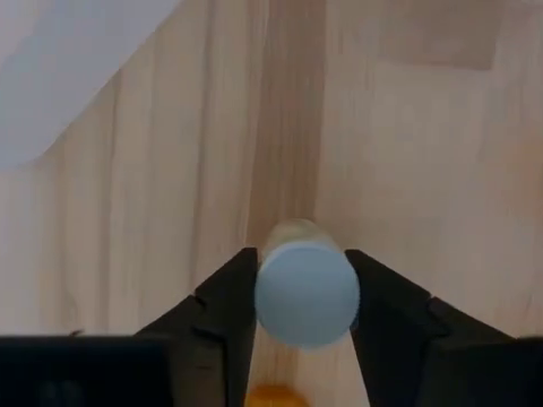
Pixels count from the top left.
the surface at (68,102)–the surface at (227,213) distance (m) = 0.078
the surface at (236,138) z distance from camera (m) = 0.149
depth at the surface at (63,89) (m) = 0.144
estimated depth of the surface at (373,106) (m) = 0.146
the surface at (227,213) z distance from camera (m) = 0.152
